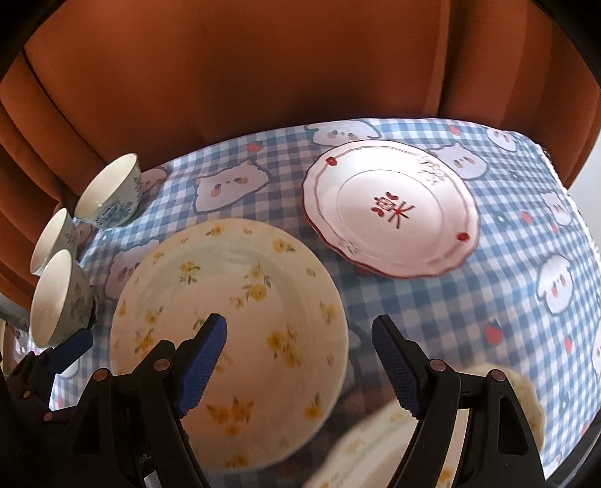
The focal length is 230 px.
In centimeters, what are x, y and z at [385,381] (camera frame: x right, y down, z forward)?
(6.6, 9.4, 15.0)

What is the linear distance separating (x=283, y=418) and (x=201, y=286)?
132 millimetres

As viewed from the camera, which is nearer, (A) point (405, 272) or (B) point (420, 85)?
(A) point (405, 272)

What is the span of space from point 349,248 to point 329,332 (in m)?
0.07

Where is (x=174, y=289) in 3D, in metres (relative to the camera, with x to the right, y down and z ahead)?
(-0.116, 0.030, 0.193)

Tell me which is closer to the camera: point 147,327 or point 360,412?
point 360,412

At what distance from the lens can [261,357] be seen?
16.2 centimetres

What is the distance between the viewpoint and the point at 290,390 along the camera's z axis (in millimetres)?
133

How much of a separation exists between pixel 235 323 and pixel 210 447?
0.338 ft

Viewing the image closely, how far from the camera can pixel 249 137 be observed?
31.8 cm

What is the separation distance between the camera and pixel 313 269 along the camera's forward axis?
0.17 metres

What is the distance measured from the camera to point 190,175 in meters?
0.30

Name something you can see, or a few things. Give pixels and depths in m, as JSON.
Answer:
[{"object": "flowered plate", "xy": [250, 338], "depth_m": 0.171}, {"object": "red-rimmed plate", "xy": [391, 210], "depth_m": 0.219}]

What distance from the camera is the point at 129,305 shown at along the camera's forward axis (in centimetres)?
16.9

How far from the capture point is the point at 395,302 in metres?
0.18

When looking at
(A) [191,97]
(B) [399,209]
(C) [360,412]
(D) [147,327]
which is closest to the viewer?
(C) [360,412]

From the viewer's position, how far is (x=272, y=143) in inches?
12.23

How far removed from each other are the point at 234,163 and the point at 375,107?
24.2cm
